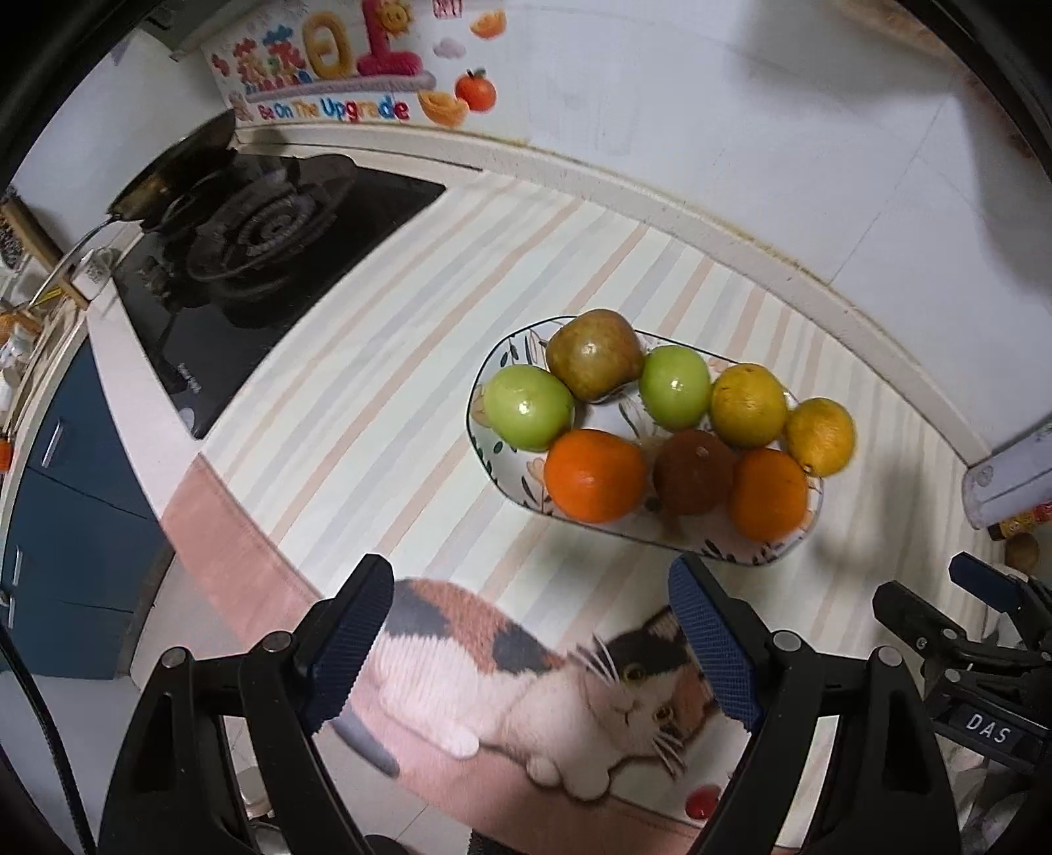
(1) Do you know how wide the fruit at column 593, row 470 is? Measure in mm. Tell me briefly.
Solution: About 62 mm across.
